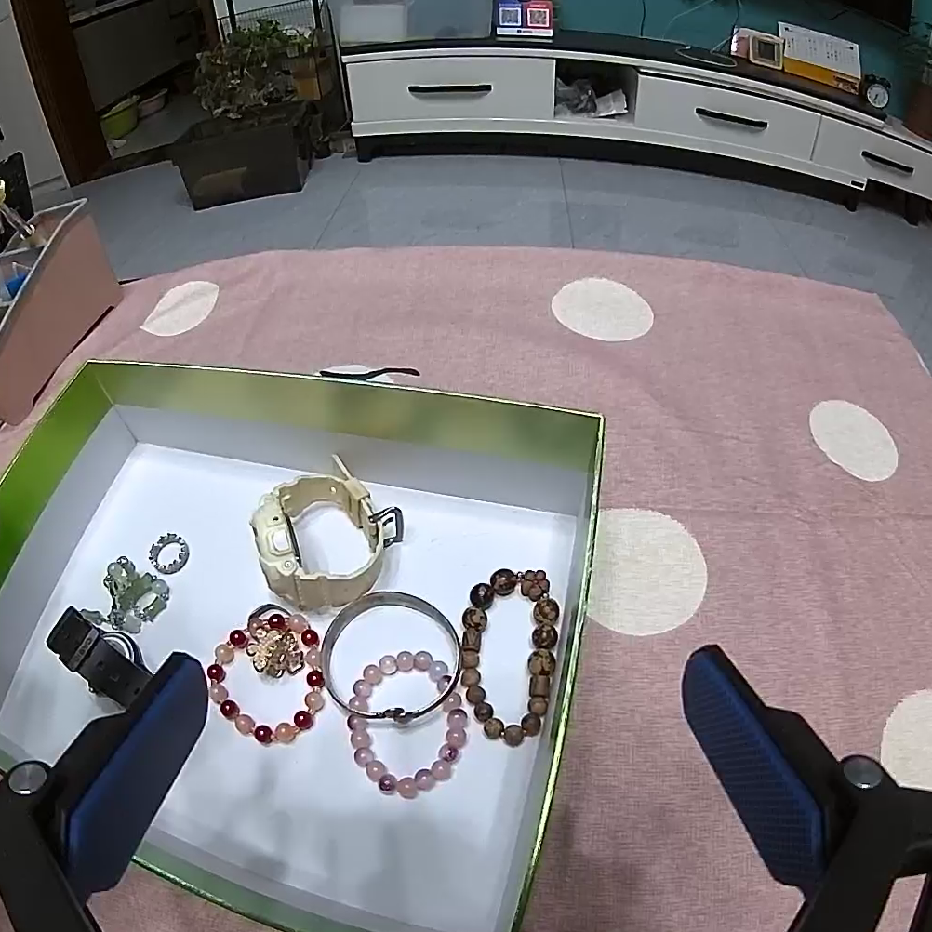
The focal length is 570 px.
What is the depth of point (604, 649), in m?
0.24
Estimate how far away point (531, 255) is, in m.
0.42
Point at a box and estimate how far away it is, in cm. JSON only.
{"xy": [283, 832], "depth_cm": 19.7}
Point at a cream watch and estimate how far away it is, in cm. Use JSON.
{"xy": [309, 590], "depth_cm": 23.5}
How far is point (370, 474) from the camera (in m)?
0.29
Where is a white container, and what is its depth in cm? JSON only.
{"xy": [448, 2], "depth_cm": 114.3}
